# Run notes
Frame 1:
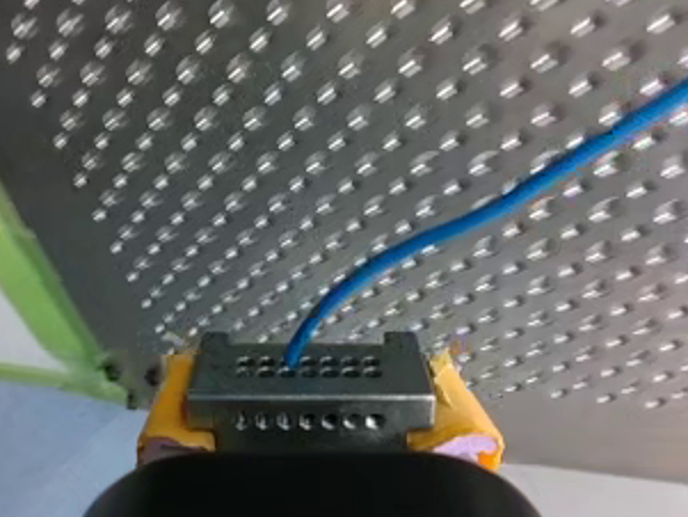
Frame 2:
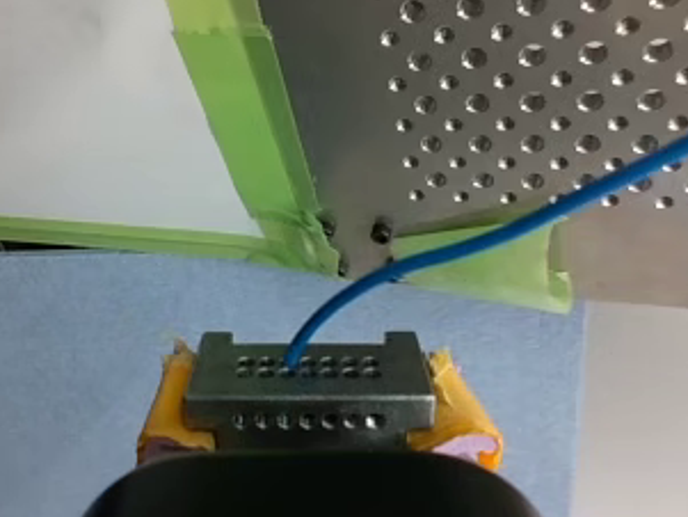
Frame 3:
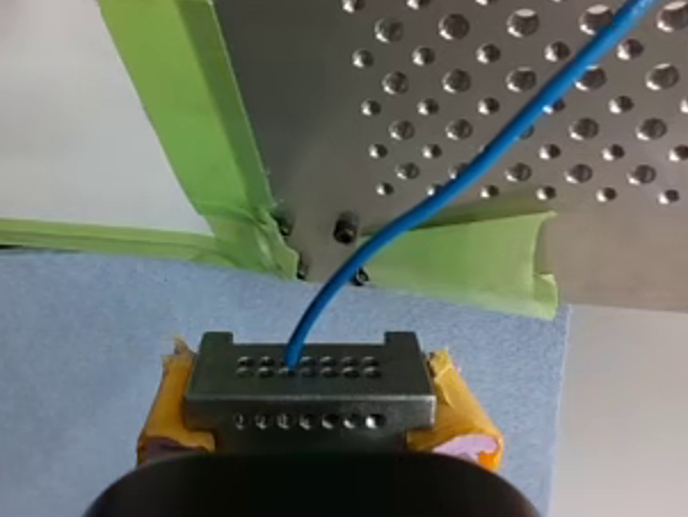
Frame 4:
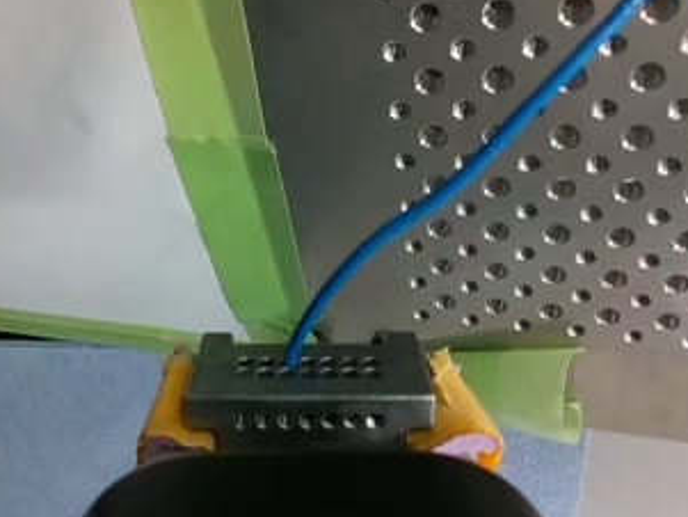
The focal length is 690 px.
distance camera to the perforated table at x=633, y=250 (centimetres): 25
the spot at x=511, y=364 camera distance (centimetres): 30
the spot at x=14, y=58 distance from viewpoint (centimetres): 26
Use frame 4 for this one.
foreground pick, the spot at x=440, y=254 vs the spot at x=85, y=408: spot at x=440, y=254
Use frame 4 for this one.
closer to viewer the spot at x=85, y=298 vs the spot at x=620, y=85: spot at x=620, y=85
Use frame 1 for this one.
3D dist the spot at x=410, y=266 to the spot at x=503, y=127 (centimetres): 8
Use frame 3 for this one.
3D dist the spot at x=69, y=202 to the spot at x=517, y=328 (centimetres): 25
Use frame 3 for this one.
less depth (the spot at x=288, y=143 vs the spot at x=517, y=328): spot at x=288, y=143
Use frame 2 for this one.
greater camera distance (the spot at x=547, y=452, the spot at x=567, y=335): spot at x=547, y=452
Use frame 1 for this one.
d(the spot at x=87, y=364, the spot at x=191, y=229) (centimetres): 16
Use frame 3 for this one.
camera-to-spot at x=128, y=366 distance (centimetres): 44
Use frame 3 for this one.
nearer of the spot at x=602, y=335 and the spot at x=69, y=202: spot at x=69, y=202
